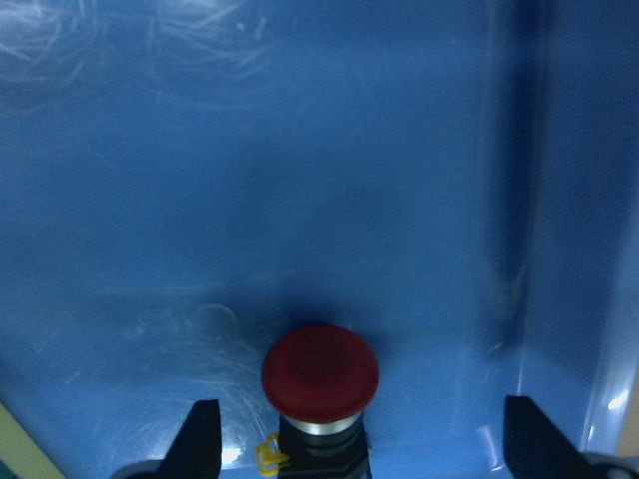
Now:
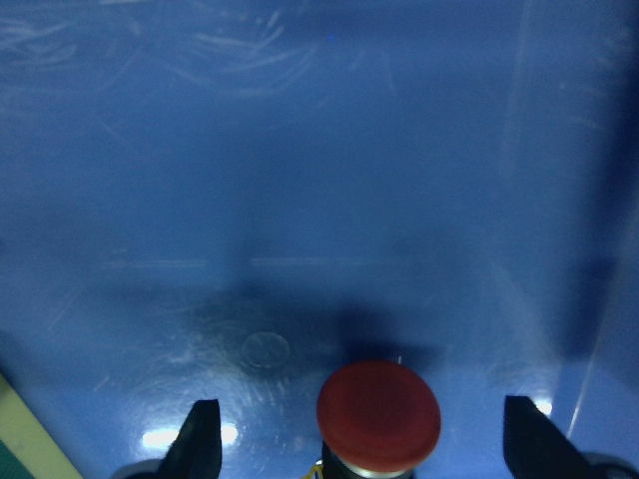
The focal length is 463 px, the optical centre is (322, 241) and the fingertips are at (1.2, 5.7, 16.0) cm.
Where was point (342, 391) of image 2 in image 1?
[285, 354]
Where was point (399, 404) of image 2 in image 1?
[340, 361]
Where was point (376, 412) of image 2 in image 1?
[318, 370]
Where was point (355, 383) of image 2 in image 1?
[299, 347]
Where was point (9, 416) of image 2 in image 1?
out of view
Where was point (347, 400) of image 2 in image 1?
[290, 362]
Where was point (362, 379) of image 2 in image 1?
[305, 343]
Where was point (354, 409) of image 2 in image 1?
[298, 369]
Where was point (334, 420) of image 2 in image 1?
[278, 380]
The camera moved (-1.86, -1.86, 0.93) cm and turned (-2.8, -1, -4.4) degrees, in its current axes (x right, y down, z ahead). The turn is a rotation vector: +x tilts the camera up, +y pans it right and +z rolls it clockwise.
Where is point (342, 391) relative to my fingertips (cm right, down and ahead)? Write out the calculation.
In image 1: (285, 354)
Lens distortion: small
With the camera's turn undone = (285, 354) rotated by (2.8, 1, 4.4) degrees = (286, 327)
Disparity in y = 327 - 391 = -64 px
Pixels from centre = 327 - 241 = 86 px
Depth = (focal length * move down - pixels from centre * move ahead) / disparity = (463 * (-1.86) - 86 * 0.93) / (-64) = (-861.18 - 79.98) / (-64) = -941.16 / (-64) = 14.7 cm
Right of the camera = (x - centre x) * depth / focal length = (342 - 322) * 14.7 / 463 = 0.6 cm
Down from the camera = (y - centre y) * depth / focal length = (391 - 241) * 14.7 / 463 = 4.8 cm
From the fingertips = (right, down, depth) - fingertips = (0.6, 4.8, 14.7) - (1.2, 5.7, 16.0) = (-0.6, -0.9, -1.3) cm
If I closed now, would that point be between the fingertips? maybe
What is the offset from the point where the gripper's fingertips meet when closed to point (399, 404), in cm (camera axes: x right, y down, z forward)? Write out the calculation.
In image 1: (340, 361)
Lens distortion: small
With the camera's turn undone = (340, 361) rotated by (2.8, 1, 4.4) degrees = (340, 339)
Disparity in y = 339 - 404 = -65 px
Pixels from centre = 339 - 241 = 98 px
Depth = (focal length * move down - pixels from centre * move ahead) / disparity = (463 * (-1.86) - 98 * 0.93) / (-65) = (-861.18 - 91.14) / (-65) = -952.32 / (-65) = 14.7 cm
Right of the camera = (x - centre x) * depth / focal length = (399 - 322) * 14.7 / 463 = 2.4 cm
Down from the camera = (y - centre y) * depth / focal length = (404 - 241) * 14.7 / 463 = 5.2 cm
From the fingertips = (right, down, depth) - fingertips = (2.4, 5.2, 14.7) - (1.2, 5.7, 16.0) = (1.2, -0.5, -1.3) cm
If I closed now, would that point be between the fingertips? yes
